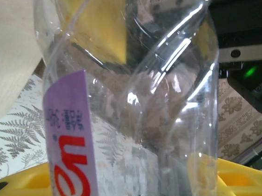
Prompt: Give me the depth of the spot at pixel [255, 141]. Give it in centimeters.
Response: 62.7cm

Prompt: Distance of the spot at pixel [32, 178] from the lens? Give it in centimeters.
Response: 7.2cm

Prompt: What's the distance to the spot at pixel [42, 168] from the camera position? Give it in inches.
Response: 3.0in

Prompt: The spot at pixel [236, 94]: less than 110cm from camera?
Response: yes

